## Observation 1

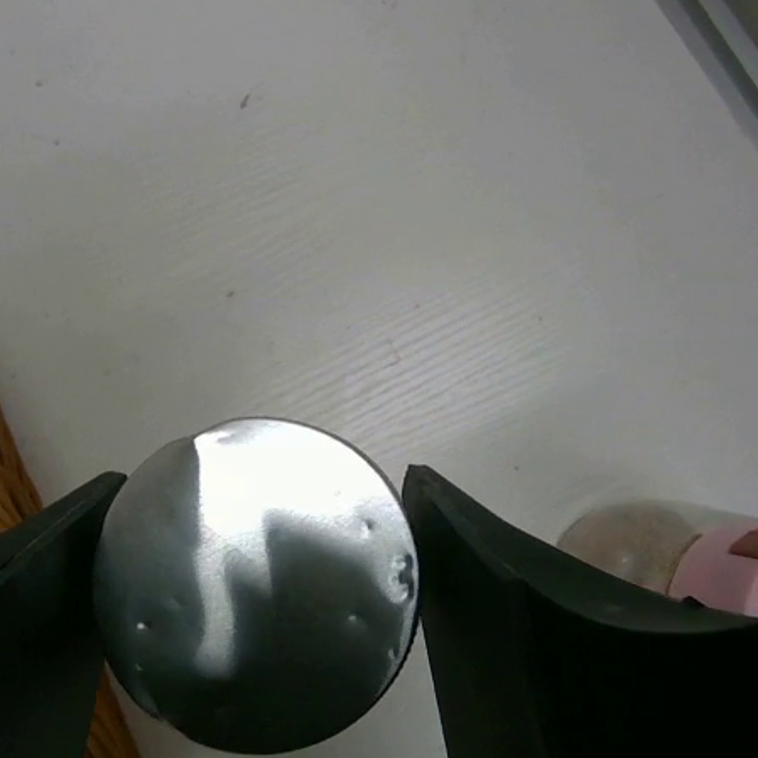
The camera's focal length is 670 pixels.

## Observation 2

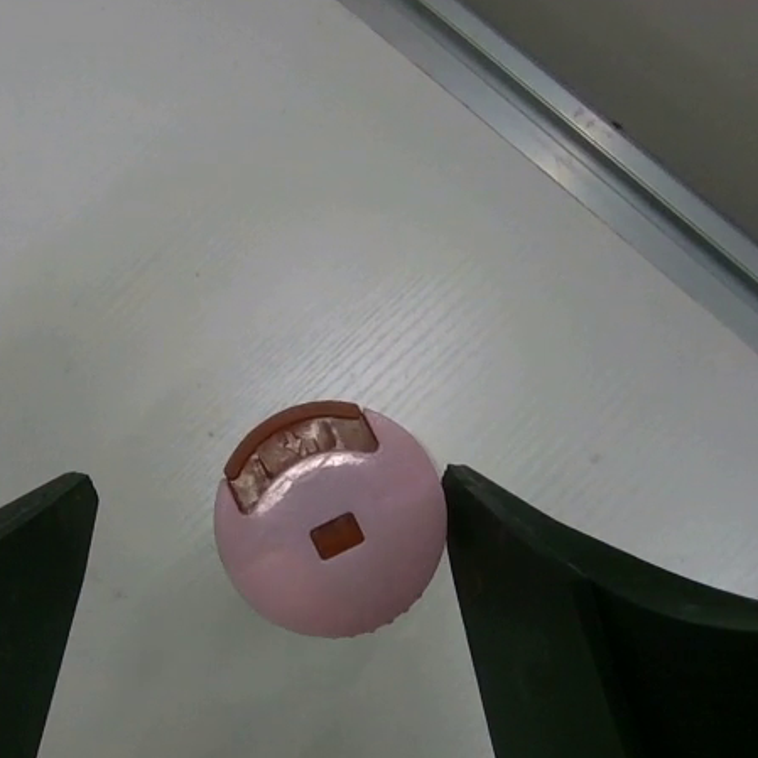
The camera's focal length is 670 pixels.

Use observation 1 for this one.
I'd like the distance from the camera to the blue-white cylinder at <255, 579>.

approx. 11.4 centimetres

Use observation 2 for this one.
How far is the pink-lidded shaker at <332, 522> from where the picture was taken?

approx. 13.0 centimetres

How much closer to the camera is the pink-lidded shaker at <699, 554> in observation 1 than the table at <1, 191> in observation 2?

10.5 centimetres

